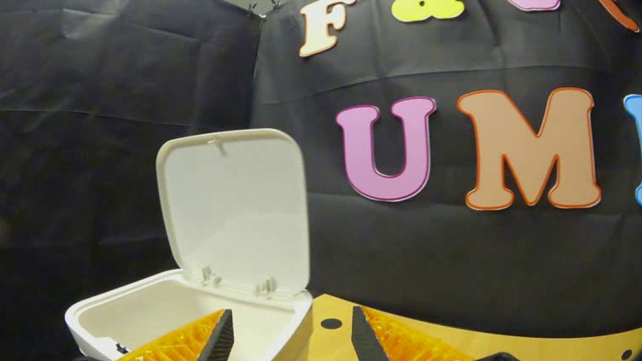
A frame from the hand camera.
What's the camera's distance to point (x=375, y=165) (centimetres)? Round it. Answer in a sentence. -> Point (x=375, y=165) sits 77 centimetres from the camera.
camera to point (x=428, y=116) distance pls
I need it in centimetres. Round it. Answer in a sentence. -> In camera coordinates, point (x=428, y=116) has a depth of 68 centimetres.
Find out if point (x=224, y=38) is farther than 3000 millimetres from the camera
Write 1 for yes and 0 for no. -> 0
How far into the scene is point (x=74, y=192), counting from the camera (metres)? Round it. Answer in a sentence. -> The camera is separated from point (x=74, y=192) by 0.77 metres.
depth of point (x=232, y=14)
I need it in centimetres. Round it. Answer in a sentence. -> The depth of point (x=232, y=14) is 111 centimetres.
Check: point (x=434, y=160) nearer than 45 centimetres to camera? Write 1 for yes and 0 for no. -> 0
